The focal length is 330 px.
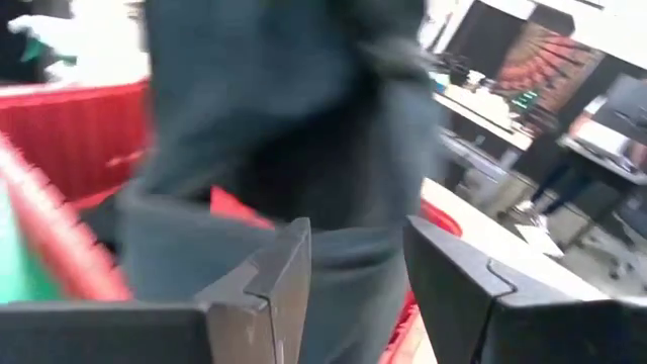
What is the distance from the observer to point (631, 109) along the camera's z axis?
2097 millimetres

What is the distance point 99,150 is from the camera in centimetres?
55.0

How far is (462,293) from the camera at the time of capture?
6.9 centimetres

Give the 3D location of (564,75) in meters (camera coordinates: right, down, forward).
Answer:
(2.018, -0.896, 2.704)

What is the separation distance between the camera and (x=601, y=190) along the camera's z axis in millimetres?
2605

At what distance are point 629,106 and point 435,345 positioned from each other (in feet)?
9.423

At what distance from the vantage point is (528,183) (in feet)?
9.558

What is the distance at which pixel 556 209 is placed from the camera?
2835 mm

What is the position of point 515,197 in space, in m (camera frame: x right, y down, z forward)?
(1.746, 0.135, 2.956)

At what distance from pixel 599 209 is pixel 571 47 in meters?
1.343

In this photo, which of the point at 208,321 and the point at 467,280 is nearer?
the point at 208,321

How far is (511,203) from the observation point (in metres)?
2.973

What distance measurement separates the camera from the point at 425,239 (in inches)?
3.42

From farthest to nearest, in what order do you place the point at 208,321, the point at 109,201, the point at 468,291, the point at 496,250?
the point at 496,250 > the point at 109,201 > the point at 468,291 > the point at 208,321

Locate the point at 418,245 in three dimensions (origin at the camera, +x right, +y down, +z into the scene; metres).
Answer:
(0.027, 0.017, 0.091)

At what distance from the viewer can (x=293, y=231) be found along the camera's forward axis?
0.293ft

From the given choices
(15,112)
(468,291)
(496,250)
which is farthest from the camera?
(496,250)

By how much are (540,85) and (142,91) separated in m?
3.214

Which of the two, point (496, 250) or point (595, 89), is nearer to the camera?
point (496, 250)

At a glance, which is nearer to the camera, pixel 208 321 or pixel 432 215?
pixel 208 321

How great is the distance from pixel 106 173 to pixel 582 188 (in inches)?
130.31

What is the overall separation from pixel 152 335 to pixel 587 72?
11.431 ft

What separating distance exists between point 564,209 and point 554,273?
2560 mm
